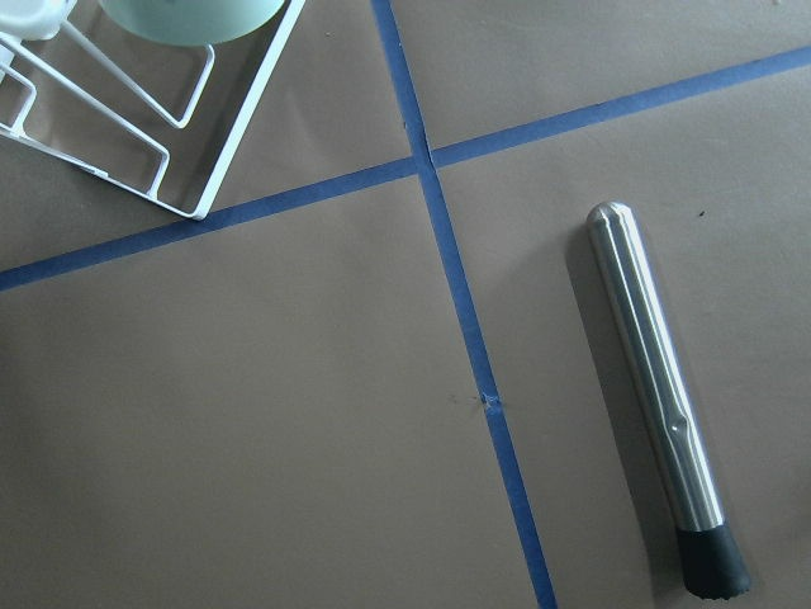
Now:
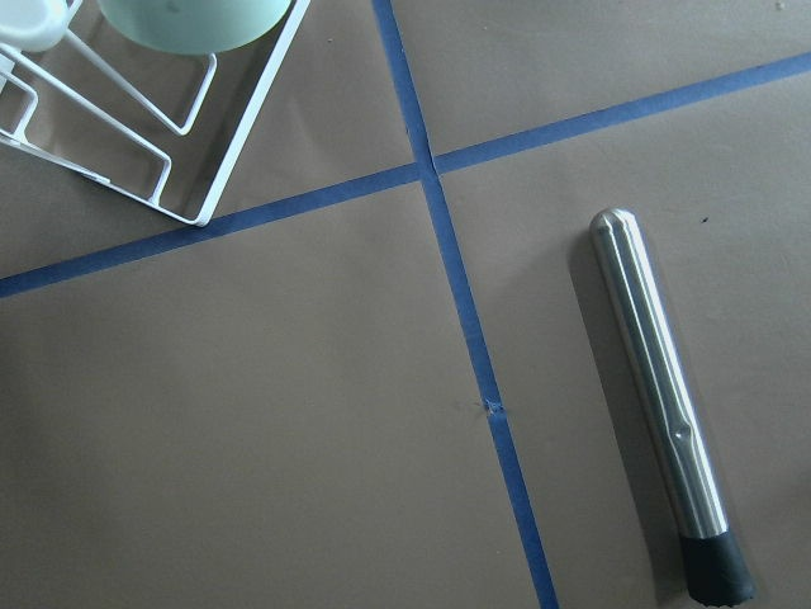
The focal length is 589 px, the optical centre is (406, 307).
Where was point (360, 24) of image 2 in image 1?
[358, 18]
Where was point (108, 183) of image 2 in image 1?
[106, 176]
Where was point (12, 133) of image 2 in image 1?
[10, 127]
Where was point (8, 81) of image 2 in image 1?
[6, 75]
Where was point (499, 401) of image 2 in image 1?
[497, 395]
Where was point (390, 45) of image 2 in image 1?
[388, 38]
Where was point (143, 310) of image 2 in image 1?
[141, 303]
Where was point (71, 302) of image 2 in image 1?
[69, 295]
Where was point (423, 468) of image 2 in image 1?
[421, 461]
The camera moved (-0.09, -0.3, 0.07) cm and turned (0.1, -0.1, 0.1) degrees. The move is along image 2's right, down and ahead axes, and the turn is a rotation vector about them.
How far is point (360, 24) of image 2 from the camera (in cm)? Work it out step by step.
Match in image 1: (358, 18)
Lens distortion: small
With the camera's turn undone = (358, 18) rotated by (-0.1, 0.1, -0.1) degrees = (359, 19)
Disparity in y = 19 − 24 = -5 px, too small to triangulate
Estimated depth ≈ 31.2 cm
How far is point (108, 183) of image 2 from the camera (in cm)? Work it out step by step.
Match in image 1: (106, 176)
Lens distortion: small
With the camera's turn undone = (106, 176) rotated by (-0.1, 0.1, -0.1) degrees = (107, 178)
Disparity in y = 178 − 183 = -5 px, too small to triangulate
Estimated depth ≈ 30.2 cm
